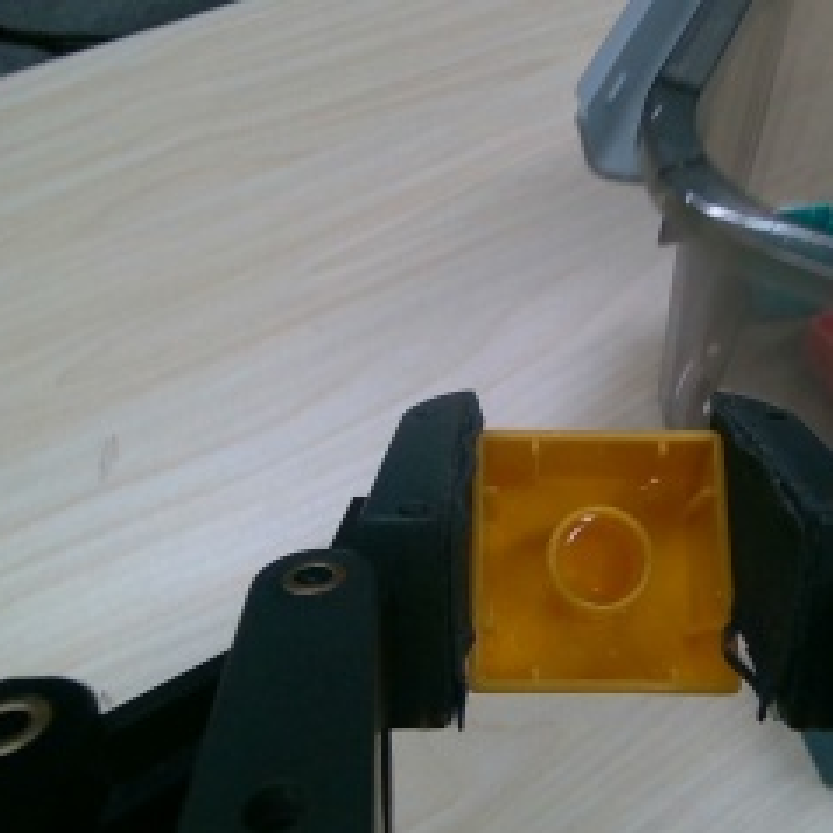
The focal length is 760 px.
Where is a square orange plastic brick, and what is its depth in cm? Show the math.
Pixel: (603, 589)
Edge pixels: (603, 435), (603, 691)
Span in pixels = 691 - 435 = 256 px
Actual span ~ 3.1 cm
Distance from the camera = focal length * actual span / span in pixels = 760 * 3.1 / 256 = 9.2 cm
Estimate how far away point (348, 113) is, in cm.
33.8
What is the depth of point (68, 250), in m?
0.304
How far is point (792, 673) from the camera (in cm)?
7.7
